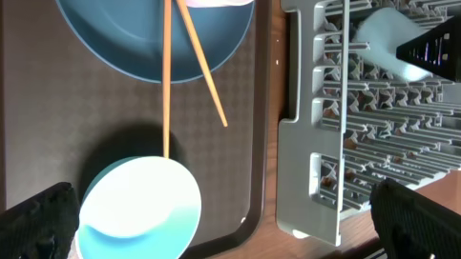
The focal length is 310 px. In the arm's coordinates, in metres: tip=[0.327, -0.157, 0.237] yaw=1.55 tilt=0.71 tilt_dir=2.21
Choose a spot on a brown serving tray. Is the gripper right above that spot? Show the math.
Brown serving tray: pixel (58, 114)
Spot straight below the gripper: (77, 112)
Offset right in the image ~ -0.017 m
Offset up in the image ~ -0.001 m
Image right, in the arm's axes = (cos(yaw), sin(yaw)) = (cos(1.55), sin(1.55)) = (0.021, 1.000)
Image up, in the arm's axes = (-sin(yaw), cos(yaw)) = (-1.000, 0.021)
Move = offset right * image right + offset up * image up = -0.017 * (0.021, 1.000) + (-0.001) * (-1.000, 0.021) = (0.001, -0.017) m
Goal = tip + move = (0.327, -0.157) + (0.001, -0.017) = (0.328, -0.174) m
Distance to move = sqrt(0.001**2 + (-0.017)**2) = 0.017 m
Lined up (within 0.02 m)? 0.017 < 0.02, so yes
